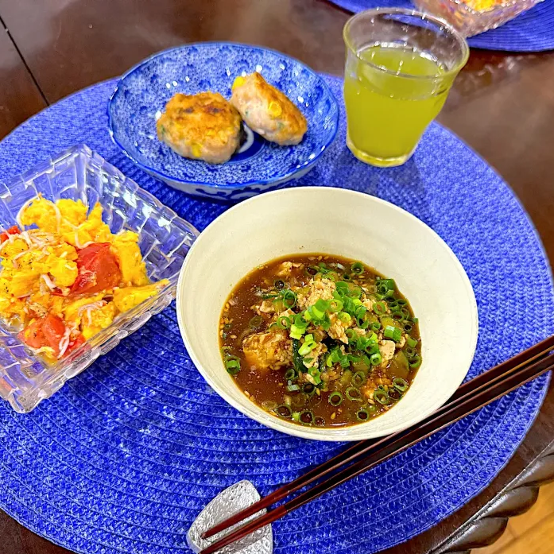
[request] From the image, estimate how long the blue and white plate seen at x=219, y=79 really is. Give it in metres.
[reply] Approx. 0.157 m.
